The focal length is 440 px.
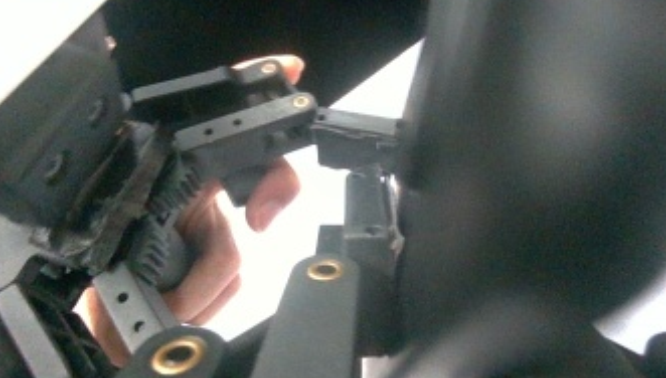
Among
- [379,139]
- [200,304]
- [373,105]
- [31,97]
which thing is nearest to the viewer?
[31,97]

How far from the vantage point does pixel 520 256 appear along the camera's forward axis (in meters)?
0.05

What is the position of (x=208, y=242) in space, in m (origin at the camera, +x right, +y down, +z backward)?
(-0.052, 0.022, -0.187)

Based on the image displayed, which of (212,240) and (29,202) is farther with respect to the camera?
(212,240)

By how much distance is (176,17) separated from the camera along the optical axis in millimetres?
870

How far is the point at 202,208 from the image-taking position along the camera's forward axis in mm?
185

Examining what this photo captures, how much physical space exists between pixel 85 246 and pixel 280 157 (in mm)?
72

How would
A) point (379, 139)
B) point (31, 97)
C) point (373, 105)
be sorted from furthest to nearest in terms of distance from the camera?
point (373, 105), point (379, 139), point (31, 97)

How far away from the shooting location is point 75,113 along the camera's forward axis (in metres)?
0.12

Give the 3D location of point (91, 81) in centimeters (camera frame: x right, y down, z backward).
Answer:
(-6.9, -3.1, -12.6)

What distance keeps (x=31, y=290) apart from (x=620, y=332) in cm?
26.1

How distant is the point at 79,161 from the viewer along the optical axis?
0.430 ft

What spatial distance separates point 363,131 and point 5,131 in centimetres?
9.7

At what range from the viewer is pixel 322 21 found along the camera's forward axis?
1070mm

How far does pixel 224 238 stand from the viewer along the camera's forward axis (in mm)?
190

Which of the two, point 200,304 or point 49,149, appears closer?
point 49,149

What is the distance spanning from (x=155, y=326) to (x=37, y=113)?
0.208ft

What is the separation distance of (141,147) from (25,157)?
34mm

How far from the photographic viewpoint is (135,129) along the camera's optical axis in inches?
5.76

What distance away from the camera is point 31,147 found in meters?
0.11

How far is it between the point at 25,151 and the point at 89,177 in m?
0.03

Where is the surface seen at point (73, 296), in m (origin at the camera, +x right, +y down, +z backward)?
(-0.075, 0.031, -0.130)

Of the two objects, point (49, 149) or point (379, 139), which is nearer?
point (49, 149)
